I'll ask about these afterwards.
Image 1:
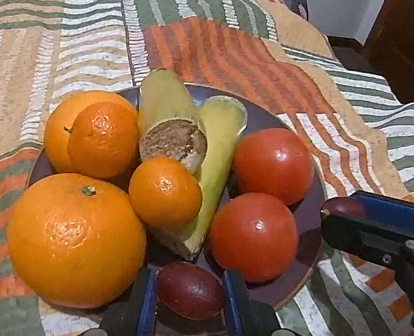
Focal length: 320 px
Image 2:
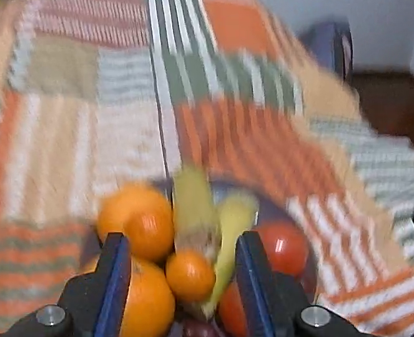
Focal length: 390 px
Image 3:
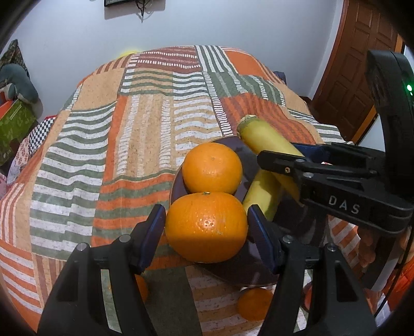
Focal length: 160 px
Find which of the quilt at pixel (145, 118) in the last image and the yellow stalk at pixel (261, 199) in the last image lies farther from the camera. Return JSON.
{"value": "quilt"}
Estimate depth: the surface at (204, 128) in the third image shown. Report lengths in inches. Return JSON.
{"value_in": 10.0}
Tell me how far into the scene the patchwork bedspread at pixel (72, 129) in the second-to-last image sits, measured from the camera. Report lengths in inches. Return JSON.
{"value_in": 16.4}
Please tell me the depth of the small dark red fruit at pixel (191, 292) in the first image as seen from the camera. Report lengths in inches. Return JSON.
{"value_in": 4.4}
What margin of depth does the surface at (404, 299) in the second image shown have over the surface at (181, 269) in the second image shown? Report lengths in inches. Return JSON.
{"value_in": 2.5}
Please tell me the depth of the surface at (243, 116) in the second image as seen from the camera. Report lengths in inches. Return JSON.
{"value_in": 19.1}
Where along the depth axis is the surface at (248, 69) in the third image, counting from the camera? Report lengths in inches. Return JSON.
{"value_in": 16.5}
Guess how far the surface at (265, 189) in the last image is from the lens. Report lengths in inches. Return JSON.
{"value_in": 5.8}
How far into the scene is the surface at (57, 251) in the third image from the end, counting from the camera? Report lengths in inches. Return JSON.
{"value_in": 4.4}
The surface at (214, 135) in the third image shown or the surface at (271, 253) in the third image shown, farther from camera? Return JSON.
{"value": "surface at (214, 135) in the third image shown"}
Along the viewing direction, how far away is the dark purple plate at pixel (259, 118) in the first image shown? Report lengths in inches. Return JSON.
{"value_in": 9.4}
